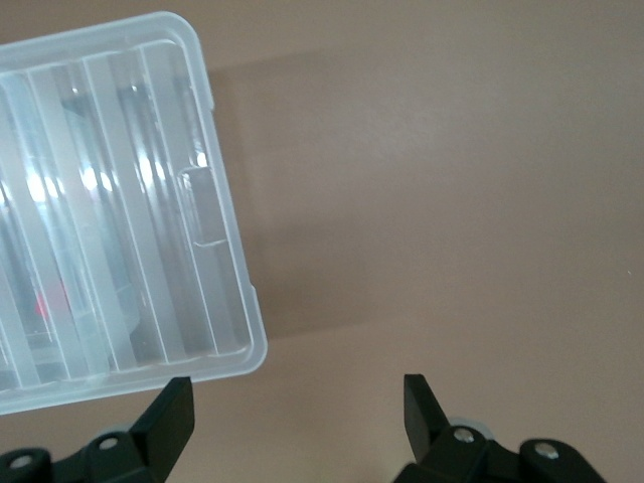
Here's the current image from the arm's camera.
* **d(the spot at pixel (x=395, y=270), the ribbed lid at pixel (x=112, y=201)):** 0.402 m.
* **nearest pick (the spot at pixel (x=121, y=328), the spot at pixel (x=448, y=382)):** The spot at pixel (x=121, y=328).
